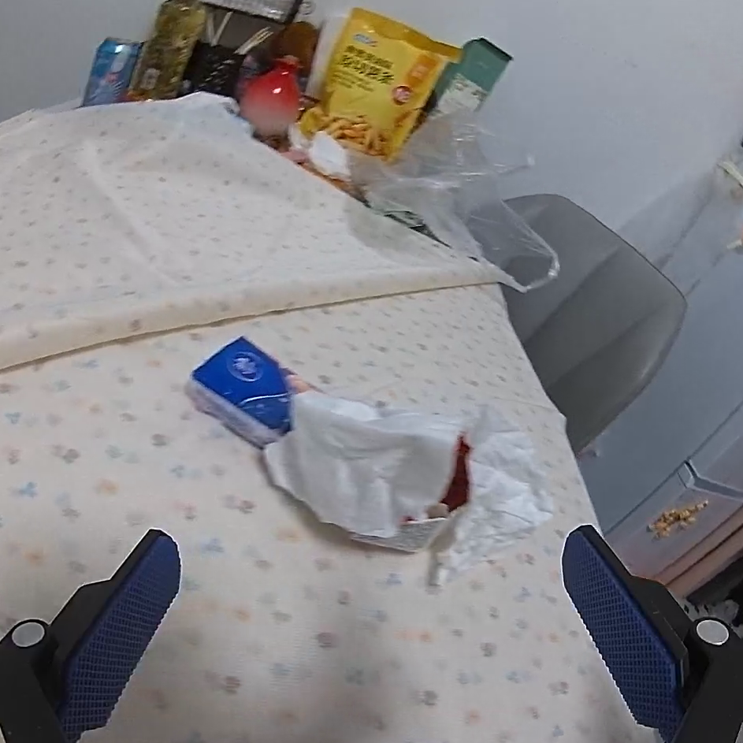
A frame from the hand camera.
Depth comparison of the blue carton at (239, 385) and the white tissue at (366, 466): the farther is the blue carton.
From the image, the width of the white tissue at (366, 466) is estimated at fifty-seven millimetres.
